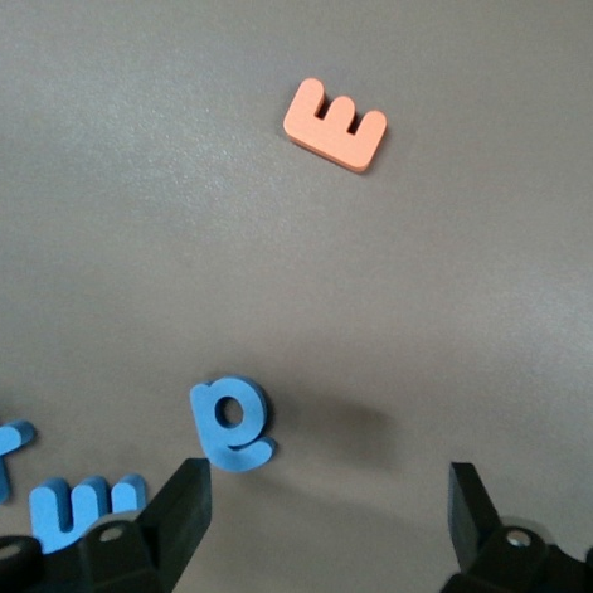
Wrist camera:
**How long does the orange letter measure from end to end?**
about 32 millimeters

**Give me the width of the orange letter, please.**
about 21 millimeters

